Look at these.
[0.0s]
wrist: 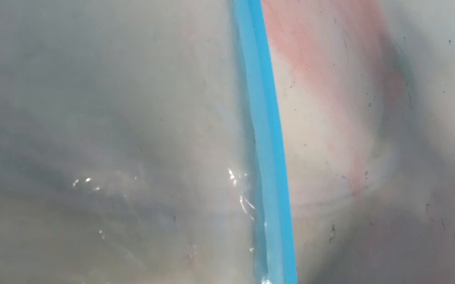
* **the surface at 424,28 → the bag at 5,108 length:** 0.26 m
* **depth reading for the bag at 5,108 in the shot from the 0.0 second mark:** 0.08 m
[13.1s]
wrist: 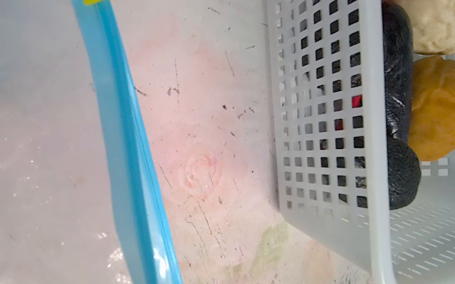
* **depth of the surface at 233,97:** 0.27 m
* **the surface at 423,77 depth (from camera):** 0.31 m
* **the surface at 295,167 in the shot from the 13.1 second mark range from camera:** 0.27 m
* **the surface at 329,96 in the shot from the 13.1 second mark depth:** 0.23 m
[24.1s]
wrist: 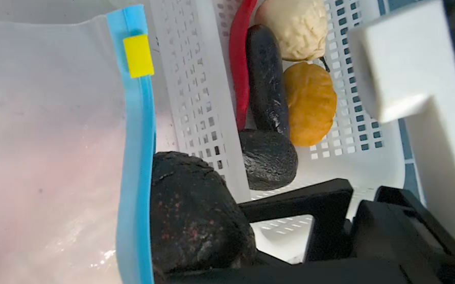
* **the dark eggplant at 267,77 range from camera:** 0.36 m
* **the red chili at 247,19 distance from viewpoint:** 0.37 m
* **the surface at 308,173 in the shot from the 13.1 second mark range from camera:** 0.26 m
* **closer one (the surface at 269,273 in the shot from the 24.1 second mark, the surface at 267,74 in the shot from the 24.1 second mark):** the surface at 269,273 in the shot from the 24.1 second mark
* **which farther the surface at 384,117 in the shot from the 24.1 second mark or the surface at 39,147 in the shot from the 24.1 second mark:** the surface at 39,147 in the shot from the 24.1 second mark
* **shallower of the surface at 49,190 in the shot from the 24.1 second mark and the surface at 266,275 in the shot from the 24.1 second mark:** the surface at 266,275 in the shot from the 24.1 second mark
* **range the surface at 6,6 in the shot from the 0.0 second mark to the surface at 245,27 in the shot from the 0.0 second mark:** 0.09 m
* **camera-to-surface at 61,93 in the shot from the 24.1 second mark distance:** 0.26 m
